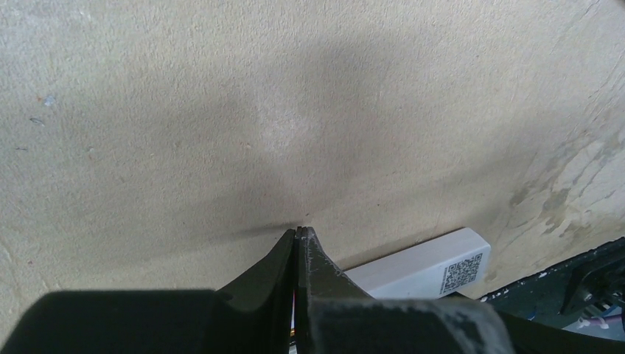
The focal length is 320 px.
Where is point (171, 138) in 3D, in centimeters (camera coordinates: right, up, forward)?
(-5.4, 1.5, 11.6)

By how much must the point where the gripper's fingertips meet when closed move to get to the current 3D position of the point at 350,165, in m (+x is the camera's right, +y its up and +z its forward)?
(0.024, 0.031, 0.002)

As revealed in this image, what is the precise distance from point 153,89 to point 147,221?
0.054 meters

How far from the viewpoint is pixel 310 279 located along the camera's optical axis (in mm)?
86

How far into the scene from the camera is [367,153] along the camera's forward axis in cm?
15.1

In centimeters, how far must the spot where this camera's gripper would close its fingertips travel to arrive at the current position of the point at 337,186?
2.8

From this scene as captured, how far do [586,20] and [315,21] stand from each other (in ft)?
0.476

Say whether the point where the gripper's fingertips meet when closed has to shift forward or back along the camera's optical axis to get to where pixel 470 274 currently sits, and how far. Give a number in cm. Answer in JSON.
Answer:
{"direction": "forward", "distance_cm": 5.3}

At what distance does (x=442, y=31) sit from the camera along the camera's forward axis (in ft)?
0.436

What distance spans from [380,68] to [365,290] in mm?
114

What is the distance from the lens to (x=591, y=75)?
18.0 centimetres

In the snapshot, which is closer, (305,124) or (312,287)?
(312,287)

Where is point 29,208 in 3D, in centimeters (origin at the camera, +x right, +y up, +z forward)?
(-10.1, -1.0, 11.0)

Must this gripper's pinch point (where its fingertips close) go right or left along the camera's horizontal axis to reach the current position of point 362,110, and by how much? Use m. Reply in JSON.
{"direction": "right", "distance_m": 0.028}

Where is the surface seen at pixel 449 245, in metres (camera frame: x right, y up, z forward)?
(0.082, -0.041, 0.196)

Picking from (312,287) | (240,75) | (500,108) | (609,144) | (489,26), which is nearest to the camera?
(312,287)

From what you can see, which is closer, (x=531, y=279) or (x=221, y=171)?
(x=221, y=171)

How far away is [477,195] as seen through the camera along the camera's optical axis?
197 mm

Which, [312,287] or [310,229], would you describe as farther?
[310,229]

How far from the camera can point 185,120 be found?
0.376ft

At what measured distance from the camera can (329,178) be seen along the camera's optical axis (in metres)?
0.150

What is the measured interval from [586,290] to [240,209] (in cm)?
36.6

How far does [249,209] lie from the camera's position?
0.470 feet

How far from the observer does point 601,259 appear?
0.310m

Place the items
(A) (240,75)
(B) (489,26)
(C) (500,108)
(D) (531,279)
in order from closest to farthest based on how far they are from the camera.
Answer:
(A) (240,75)
(B) (489,26)
(C) (500,108)
(D) (531,279)

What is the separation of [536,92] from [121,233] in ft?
0.706

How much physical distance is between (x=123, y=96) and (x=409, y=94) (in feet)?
0.371
